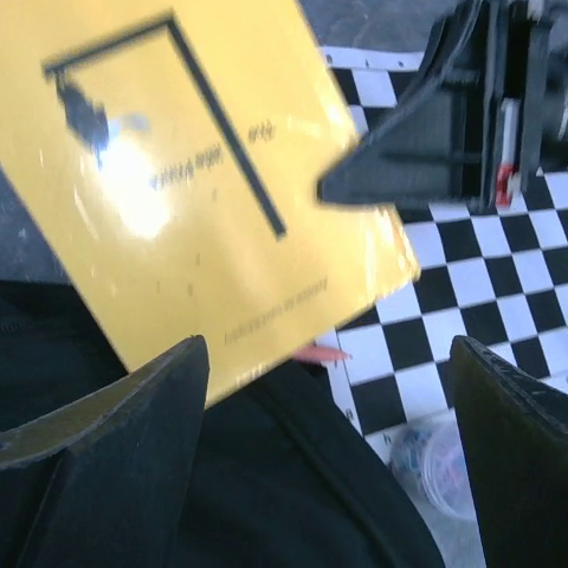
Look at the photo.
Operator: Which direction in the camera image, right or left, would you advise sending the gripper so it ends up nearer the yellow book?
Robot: left
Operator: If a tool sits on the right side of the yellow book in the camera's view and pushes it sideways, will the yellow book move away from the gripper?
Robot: yes
